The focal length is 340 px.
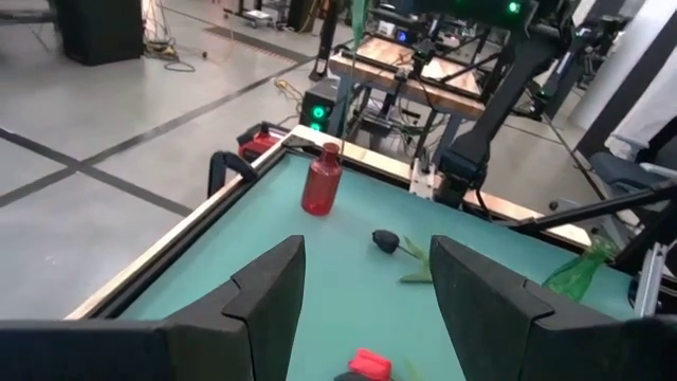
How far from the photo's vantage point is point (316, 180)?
1.916ft

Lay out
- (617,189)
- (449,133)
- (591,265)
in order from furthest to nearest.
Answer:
(617,189)
(449,133)
(591,265)

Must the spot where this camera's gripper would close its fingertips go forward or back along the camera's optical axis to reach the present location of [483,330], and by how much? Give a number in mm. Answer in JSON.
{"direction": "back", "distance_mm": 35}

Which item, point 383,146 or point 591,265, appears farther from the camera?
point 383,146

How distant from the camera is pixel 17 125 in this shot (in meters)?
2.064

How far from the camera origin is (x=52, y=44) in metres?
3.133

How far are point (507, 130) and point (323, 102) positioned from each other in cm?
295.7

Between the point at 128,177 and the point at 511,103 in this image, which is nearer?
the point at 511,103

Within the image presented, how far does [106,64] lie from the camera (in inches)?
123.26

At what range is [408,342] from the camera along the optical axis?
1.457 ft

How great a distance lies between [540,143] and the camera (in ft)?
13.530

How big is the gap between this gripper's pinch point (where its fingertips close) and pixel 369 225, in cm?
51.9

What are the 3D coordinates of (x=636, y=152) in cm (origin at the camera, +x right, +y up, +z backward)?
(228.8, 31.4, -262.3)

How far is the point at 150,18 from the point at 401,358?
4892 millimetres

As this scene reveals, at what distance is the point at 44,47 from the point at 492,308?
13.981ft

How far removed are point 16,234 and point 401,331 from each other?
177.4 cm

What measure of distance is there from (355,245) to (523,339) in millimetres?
517

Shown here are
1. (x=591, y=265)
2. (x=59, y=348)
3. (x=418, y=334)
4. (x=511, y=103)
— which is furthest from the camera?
(x=511, y=103)

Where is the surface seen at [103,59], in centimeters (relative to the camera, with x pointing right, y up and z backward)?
(-216.0, 121.5, -308.4)

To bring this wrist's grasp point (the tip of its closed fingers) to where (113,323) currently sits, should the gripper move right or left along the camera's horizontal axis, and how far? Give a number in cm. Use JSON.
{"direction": "left", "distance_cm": 3.3}

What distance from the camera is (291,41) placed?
545.6 centimetres

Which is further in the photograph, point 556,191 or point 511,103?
point 556,191

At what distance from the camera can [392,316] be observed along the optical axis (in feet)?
1.547

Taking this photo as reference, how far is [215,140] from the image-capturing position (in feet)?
8.266

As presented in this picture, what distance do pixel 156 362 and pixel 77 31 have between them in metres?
3.863

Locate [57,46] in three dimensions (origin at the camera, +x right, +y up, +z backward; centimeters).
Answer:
(-263.1, 137.0, -315.4)

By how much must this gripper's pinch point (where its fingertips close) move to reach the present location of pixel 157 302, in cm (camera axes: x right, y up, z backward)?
(-22.8, -11.0, -29.4)
